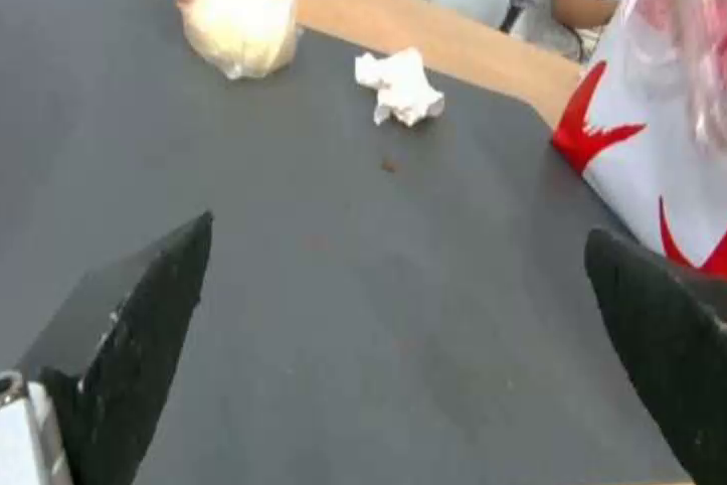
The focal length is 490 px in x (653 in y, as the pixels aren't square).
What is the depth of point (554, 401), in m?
0.265
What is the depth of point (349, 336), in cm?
24.1
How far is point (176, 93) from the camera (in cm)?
32.6
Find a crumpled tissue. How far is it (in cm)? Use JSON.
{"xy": [401, 86], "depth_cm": 43.5}
